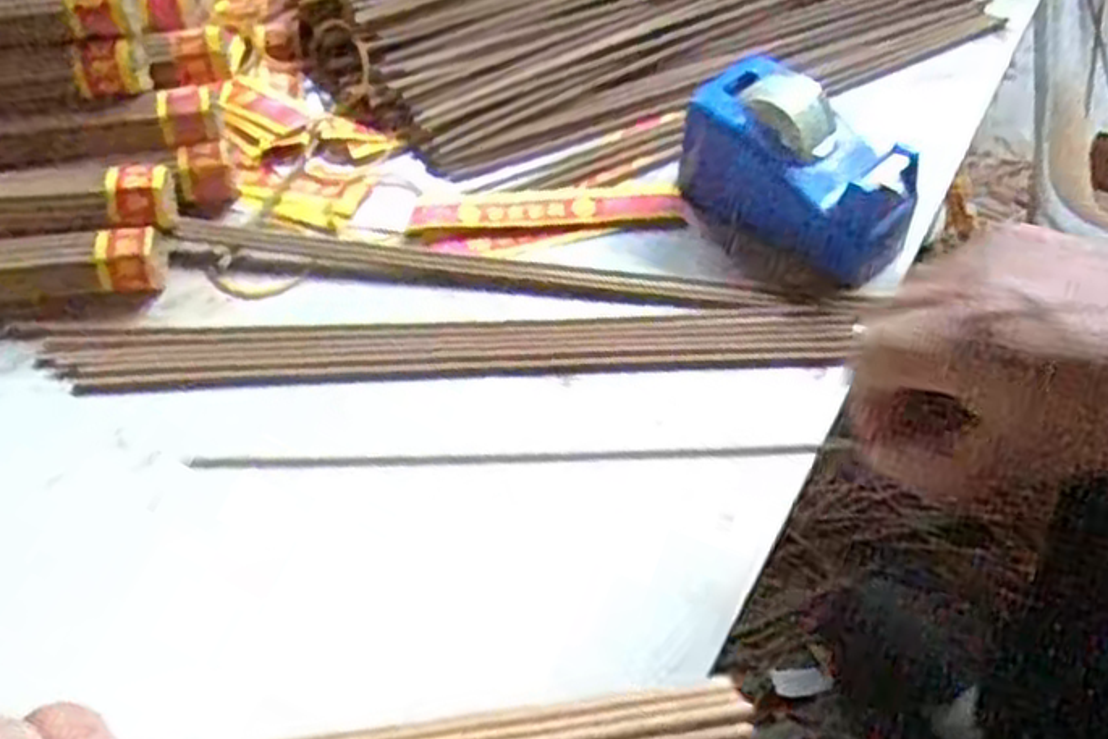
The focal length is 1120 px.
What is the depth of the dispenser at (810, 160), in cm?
47.8
